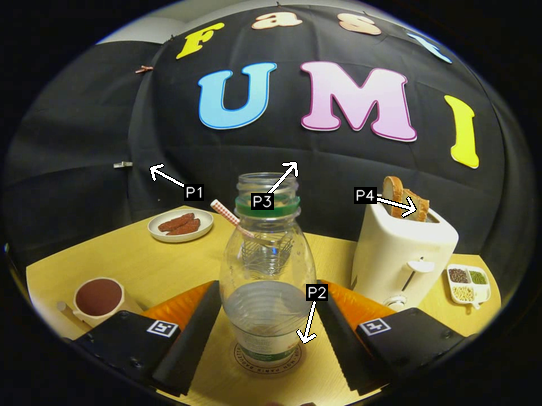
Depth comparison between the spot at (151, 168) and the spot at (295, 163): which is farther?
spot at (151, 168)
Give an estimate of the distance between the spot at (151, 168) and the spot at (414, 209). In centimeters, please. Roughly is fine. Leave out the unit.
107
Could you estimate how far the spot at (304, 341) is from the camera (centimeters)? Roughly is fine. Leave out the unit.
17
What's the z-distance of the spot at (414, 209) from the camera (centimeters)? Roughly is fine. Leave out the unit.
21
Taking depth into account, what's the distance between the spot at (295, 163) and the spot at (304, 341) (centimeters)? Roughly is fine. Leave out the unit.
49
